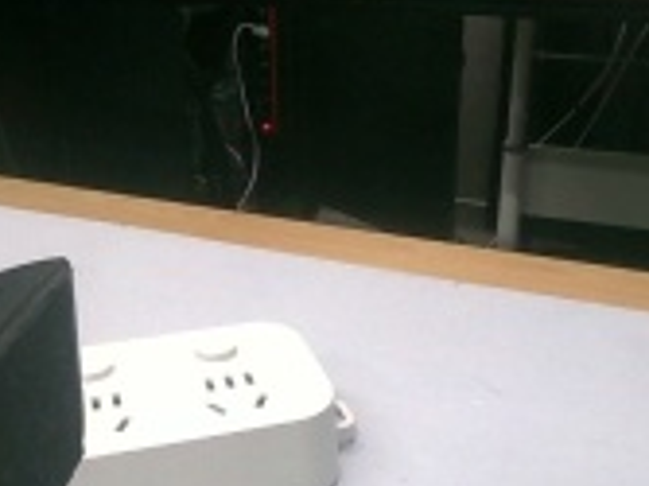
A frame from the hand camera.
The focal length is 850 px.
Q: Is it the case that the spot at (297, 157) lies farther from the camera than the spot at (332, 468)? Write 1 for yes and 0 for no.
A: 1
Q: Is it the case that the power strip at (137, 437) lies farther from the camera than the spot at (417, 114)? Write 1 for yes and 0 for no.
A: 0
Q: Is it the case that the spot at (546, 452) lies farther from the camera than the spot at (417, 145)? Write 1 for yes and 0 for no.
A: 0
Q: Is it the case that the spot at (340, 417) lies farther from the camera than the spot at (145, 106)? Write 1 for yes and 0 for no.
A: 0
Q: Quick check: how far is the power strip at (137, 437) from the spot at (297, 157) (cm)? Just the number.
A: 221.9
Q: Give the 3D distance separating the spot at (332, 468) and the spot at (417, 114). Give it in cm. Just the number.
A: 198.8
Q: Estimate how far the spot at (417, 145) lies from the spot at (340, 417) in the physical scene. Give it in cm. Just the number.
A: 197.0
